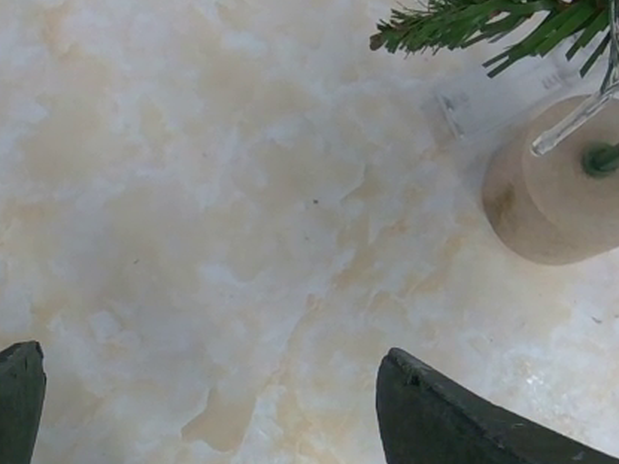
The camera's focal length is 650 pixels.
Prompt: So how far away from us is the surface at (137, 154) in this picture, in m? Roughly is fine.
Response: approx. 0.36 m

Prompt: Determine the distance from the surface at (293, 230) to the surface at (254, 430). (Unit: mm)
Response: approx. 108 mm

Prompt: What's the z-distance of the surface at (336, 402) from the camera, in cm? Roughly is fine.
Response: approx. 34 cm

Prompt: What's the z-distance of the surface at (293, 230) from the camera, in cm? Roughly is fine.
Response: approx. 36 cm

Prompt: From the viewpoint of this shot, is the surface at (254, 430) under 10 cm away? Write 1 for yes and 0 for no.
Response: 0

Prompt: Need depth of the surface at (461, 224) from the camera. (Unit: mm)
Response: approx. 368 mm

